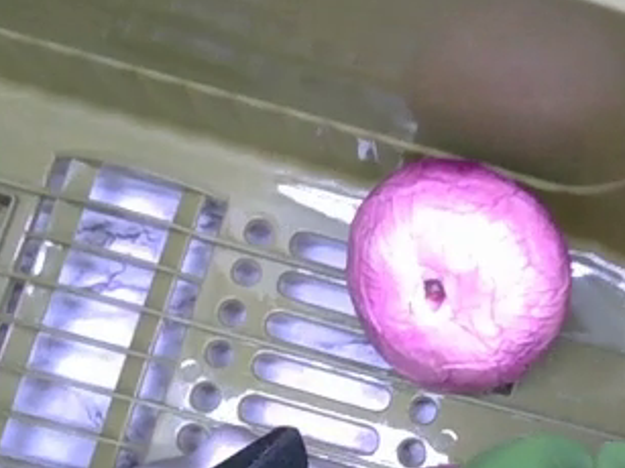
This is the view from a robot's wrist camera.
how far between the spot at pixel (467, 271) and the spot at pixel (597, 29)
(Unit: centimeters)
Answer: The estimated distance from the spot at pixel (597, 29) to the spot at pixel (467, 271) is 9.2 centimeters.
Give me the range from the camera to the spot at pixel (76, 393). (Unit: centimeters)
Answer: Looking through the camera, the spot at pixel (76, 393) is about 34.2 centimeters away.
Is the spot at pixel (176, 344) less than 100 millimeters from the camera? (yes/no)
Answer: No
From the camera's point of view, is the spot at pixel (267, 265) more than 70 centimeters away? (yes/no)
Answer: No
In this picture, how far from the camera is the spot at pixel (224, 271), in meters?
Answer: From where the picture was taken, the spot at pixel (224, 271) is about 0.347 meters away.
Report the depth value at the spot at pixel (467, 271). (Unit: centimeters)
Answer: The depth of the spot at pixel (467, 271) is 27.0 centimeters.
